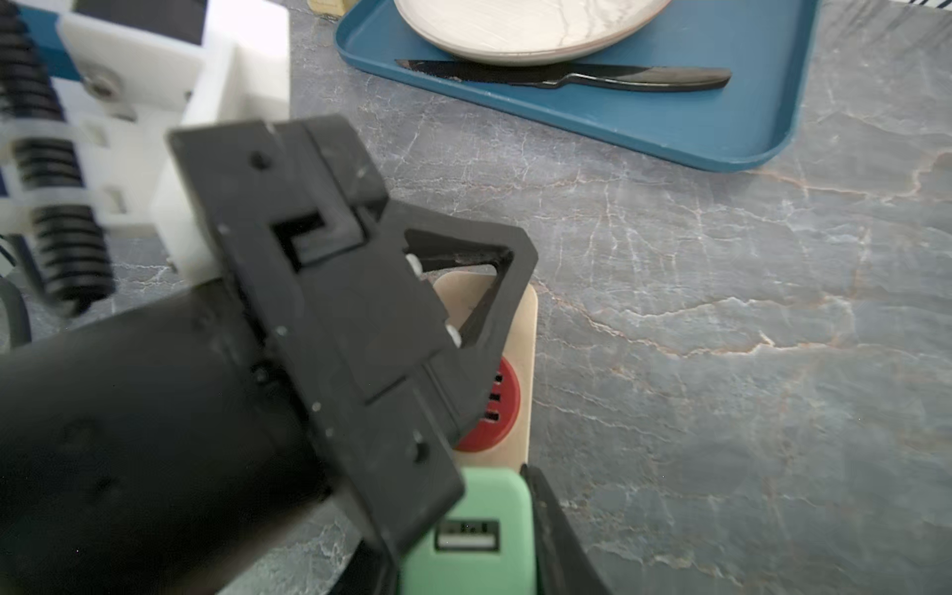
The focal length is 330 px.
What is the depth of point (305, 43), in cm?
27.6
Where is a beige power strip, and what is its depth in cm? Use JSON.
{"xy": [510, 449], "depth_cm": 11.7}
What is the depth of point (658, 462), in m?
0.134
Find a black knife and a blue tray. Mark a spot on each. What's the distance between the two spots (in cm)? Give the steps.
Black knife: pixel (600, 75), depth ≈ 21.3 cm
Blue tray: pixel (725, 129), depth ≈ 19.1 cm
Difference in the image plane ≈ 7.6 cm
Depth difference = 21.3 - 19.1 = 2.2 cm
Total distance = √(difference in the image plane² + depth difference²) = √(7.6² + 2.2²) = 7.9 cm
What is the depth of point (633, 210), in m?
0.181
